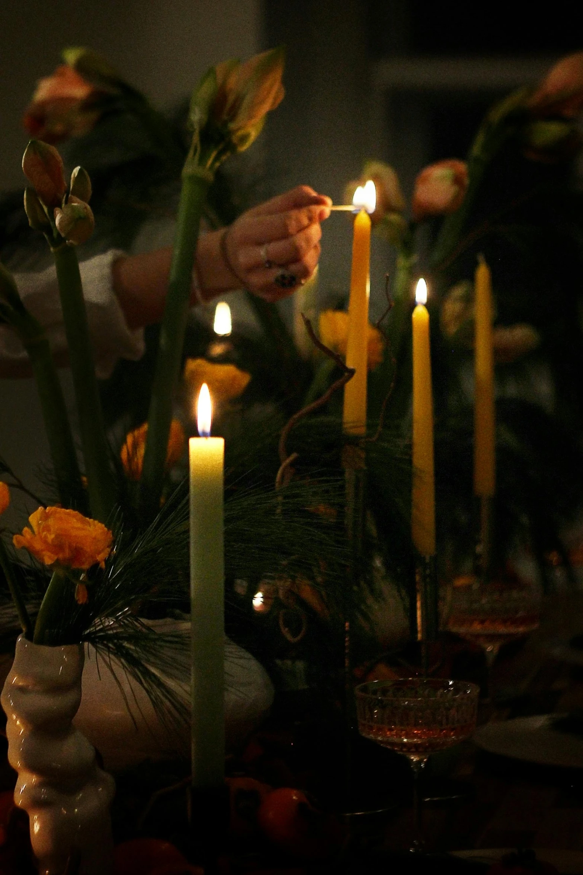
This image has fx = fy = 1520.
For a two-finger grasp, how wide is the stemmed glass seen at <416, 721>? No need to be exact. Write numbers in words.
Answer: three inches
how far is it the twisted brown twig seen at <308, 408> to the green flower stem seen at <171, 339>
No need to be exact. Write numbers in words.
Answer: ten inches
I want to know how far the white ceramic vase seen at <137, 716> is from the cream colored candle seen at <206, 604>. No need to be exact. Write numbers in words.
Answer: eight inches
